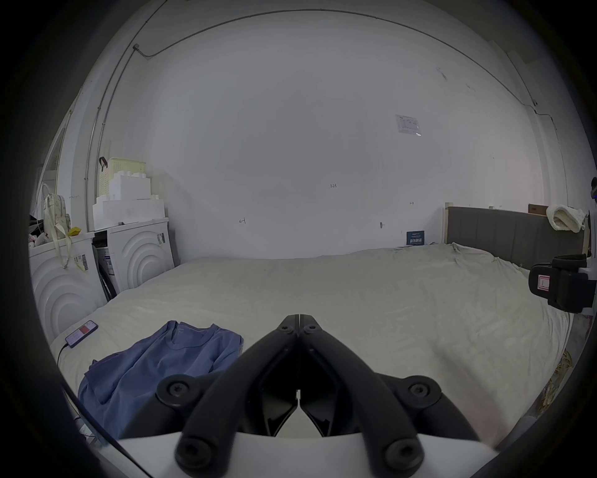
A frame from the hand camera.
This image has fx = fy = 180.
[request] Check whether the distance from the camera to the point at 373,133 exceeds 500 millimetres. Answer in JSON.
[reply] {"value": true}
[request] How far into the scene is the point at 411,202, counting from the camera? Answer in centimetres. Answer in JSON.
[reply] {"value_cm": 114.2}
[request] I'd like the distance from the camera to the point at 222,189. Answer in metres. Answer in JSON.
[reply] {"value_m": 1.171}
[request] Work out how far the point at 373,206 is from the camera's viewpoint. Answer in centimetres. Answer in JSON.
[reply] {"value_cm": 116.0}
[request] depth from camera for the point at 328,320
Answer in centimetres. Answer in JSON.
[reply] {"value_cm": 47.1}
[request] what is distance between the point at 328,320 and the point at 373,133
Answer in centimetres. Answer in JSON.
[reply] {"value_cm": 126.0}
